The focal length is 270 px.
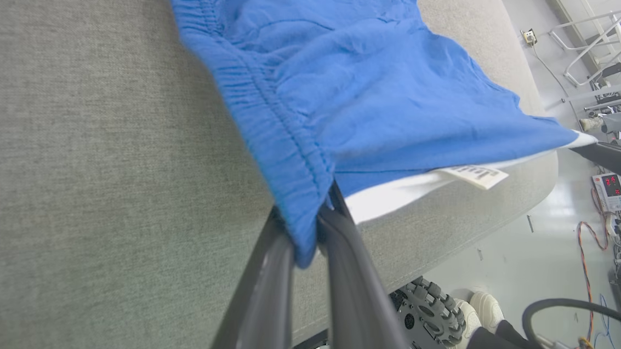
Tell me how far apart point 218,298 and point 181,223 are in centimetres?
4.5

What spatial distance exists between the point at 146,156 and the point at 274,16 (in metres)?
0.121

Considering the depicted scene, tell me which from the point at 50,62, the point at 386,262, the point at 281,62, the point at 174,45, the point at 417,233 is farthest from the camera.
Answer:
the point at 417,233

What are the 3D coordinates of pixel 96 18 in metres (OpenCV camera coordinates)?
(-0.103, -0.075, 0.115)

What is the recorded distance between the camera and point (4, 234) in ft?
0.315

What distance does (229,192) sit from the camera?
0.147 m

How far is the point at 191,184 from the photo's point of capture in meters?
0.136

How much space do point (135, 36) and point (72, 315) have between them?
132 millimetres

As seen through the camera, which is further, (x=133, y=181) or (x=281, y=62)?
(x=281, y=62)

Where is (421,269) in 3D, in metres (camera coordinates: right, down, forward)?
(0.095, 0.082, 0.240)

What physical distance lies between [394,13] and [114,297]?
0.963ft

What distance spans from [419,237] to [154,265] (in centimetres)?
20.5

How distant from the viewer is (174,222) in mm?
132

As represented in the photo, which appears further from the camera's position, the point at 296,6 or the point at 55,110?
the point at 296,6

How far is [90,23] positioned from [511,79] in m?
0.480

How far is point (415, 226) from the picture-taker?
241mm

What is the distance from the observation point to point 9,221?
3.81 inches

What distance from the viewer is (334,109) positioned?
0.568 ft

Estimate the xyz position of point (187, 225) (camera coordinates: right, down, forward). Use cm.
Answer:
(-6.3, 2.6, 13.5)

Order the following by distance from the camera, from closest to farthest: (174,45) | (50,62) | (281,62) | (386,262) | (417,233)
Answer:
(50,62) < (174,45) < (281,62) < (386,262) < (417,233)

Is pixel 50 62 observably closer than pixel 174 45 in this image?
Yes

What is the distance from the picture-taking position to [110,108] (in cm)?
11.7

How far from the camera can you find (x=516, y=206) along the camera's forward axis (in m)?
0.342
